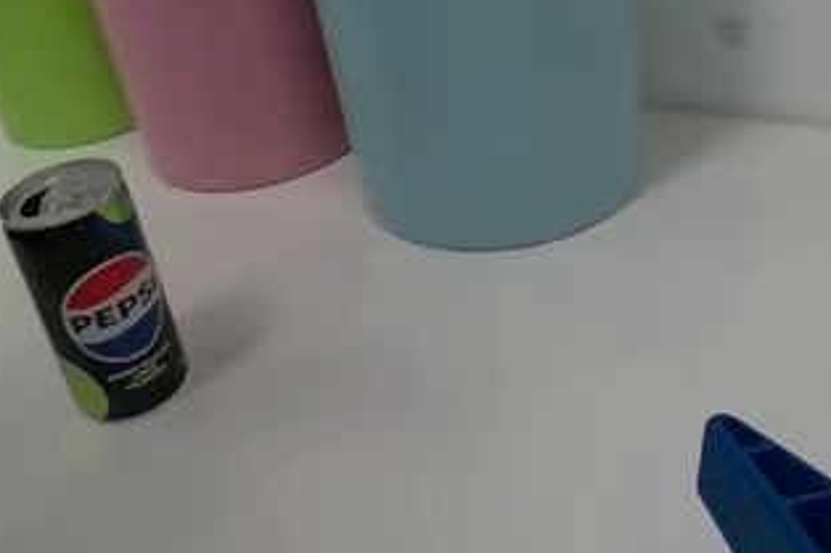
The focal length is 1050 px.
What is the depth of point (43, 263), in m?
0.406
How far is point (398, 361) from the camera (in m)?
0.442
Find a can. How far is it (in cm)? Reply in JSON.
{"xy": [80, 247], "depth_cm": 40.5}
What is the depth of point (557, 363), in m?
0.419
